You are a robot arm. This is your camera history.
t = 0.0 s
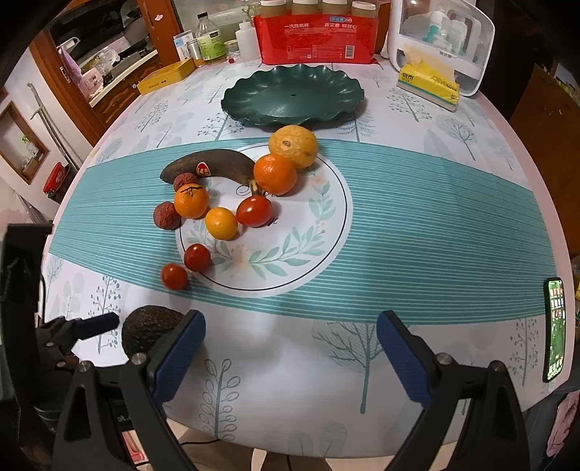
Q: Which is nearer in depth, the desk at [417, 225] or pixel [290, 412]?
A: That's pixel [290, 412].
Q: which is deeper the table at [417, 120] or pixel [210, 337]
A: The table at [417, 120] is more distant.
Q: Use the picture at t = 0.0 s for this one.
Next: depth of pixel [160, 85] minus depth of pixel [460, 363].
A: The gap is 11.9 in.
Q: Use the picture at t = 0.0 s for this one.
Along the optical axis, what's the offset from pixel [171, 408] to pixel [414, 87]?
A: Pixel [414, 87] is 6.0 in farther back.
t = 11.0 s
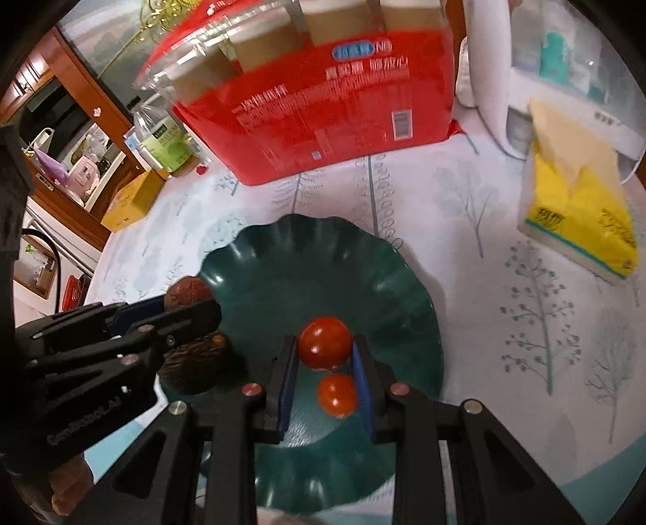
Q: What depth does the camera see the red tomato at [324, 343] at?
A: Depth: 4.3 in.
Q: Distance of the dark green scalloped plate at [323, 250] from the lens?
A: Roughly 7.9 in from the viewpoint.
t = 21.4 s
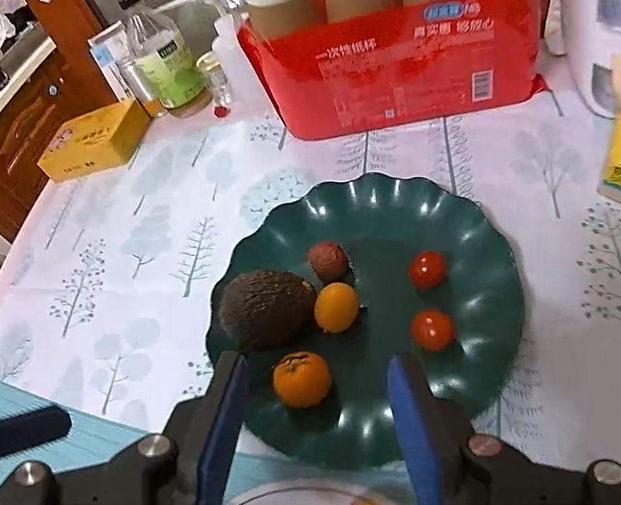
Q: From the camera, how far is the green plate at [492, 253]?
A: Maybe 11.8 in.
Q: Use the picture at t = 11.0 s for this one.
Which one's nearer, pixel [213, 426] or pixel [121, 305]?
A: Pretty sure it's pixel [213, 426].
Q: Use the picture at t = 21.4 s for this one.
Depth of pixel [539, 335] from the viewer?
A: I'd say 10.8 in.
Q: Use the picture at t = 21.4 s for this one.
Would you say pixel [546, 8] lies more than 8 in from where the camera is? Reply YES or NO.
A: YES
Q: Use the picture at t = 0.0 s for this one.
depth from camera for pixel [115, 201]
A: The depth is 10.7 in.
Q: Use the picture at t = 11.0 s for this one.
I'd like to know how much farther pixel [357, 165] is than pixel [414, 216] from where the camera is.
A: Something like 1.9 in.
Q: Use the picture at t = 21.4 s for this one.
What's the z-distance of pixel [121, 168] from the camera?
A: That's 22.2 in.
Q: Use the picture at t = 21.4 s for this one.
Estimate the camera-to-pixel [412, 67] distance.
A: The depth is 14.3 in.
